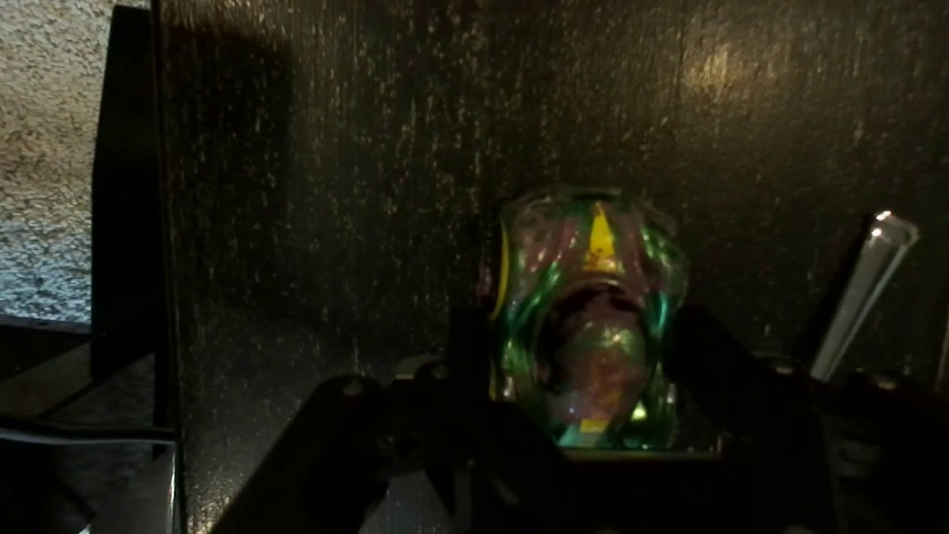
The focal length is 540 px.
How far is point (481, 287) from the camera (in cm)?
17.0
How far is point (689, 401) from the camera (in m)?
0.19
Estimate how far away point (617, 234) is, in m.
0.15
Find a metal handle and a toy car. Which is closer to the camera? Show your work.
Metal handle: at (863, 296), depth: about 18.8 cm
Toy car: at (592, 245), depth: about 15.2 cm
Comparison: 15.2 < 18.8
Answer: toy car
